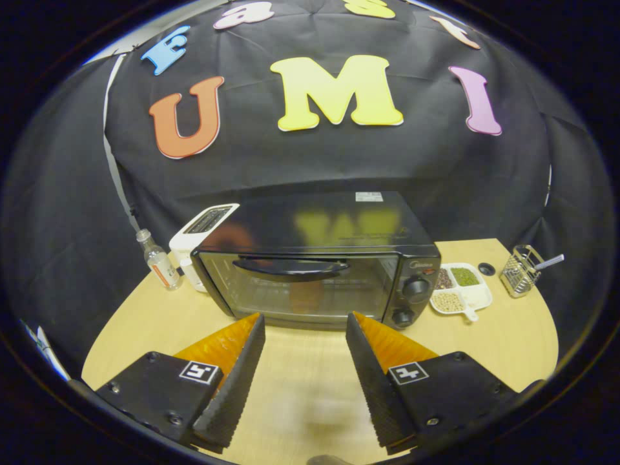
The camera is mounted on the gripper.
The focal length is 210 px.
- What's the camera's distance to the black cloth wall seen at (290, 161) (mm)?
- 567 mm
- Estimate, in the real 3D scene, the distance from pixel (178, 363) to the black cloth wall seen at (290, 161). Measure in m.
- 0.590 m
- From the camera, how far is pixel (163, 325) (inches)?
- 13.4 in
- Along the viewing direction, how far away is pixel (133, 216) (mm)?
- 674 mm
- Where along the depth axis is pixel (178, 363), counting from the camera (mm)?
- 60 mm
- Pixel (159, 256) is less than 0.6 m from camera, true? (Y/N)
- Y
